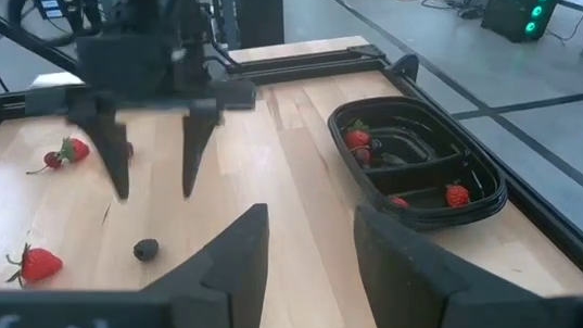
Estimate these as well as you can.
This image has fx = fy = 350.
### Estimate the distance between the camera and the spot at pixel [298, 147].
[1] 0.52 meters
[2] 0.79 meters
1

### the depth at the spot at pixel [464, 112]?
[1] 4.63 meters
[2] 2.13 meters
2

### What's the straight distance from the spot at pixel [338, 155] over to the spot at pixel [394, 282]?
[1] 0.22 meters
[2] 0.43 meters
2

